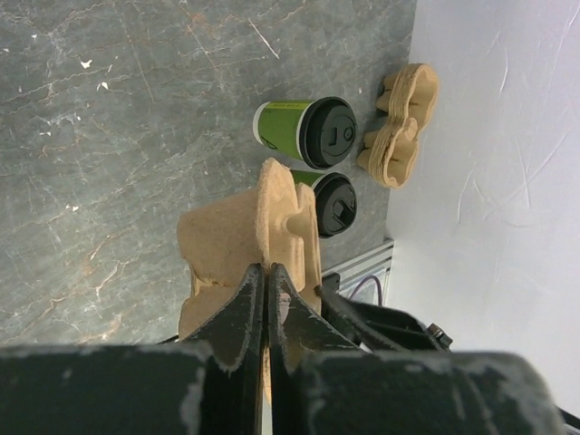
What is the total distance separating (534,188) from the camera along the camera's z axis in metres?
0.704

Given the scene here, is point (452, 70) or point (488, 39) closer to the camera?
point (488, 39)

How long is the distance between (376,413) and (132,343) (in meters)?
0.533

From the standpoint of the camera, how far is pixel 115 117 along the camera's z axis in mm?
401

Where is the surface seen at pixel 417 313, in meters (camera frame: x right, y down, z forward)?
(0.296, 0.223, 0.926)

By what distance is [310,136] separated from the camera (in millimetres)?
457

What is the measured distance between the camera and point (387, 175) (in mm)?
720

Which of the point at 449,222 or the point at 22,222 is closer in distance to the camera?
the point at 22,222

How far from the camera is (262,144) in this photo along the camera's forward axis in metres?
0.558

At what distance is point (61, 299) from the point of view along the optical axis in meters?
0.412

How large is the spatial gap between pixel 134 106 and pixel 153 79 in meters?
0.037

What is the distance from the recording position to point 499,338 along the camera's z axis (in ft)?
2.650

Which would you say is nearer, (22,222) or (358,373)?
(358,373)

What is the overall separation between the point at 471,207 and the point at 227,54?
0.564 meters

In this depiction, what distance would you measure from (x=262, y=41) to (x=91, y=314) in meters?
0.398

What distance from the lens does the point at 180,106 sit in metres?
0.451

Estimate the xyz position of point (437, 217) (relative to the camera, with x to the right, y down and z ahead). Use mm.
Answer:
(309, 1, 839)

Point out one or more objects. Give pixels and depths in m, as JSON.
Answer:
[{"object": "lidded coffee cups", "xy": [291, 131], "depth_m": 0.473}]
